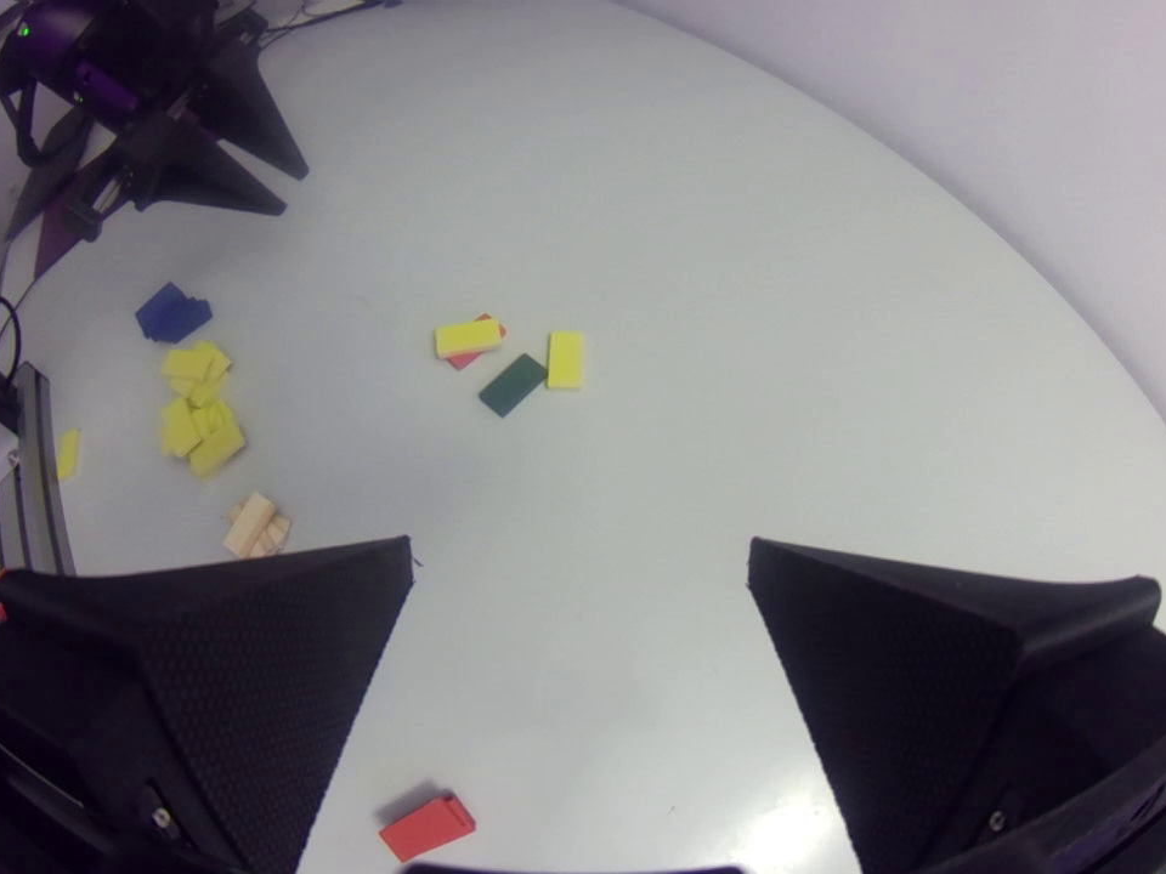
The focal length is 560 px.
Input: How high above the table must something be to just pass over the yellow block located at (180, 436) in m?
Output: about 0.028m
